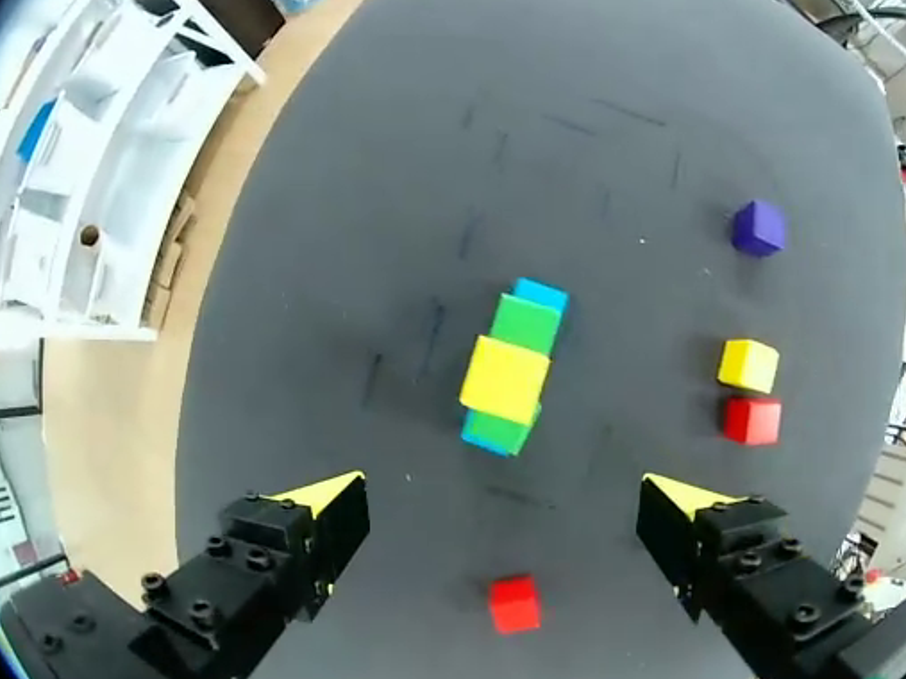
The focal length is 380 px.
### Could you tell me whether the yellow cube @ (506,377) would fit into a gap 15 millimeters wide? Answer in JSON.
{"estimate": false}

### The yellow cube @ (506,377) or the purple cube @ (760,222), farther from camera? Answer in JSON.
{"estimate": "purple cube"}

